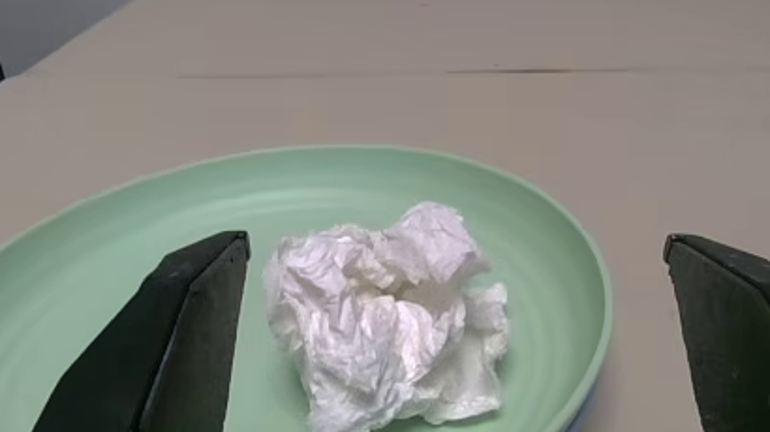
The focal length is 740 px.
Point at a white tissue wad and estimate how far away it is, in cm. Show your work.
Pixel: (380, 318)
Endpoints: (367, 230), (415, 413)
Apparent size = sqrt((415 - 367)**2 + (413 - 230)**2) = 189 px
Actual size ~ 4.4 cm
Distance from the camera = focal length * actual size / apparent size = 740 * 4.4 / 189 = 17.2 cm
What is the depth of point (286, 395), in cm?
20.0
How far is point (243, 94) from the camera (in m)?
0.435
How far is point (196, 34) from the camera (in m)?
0.557
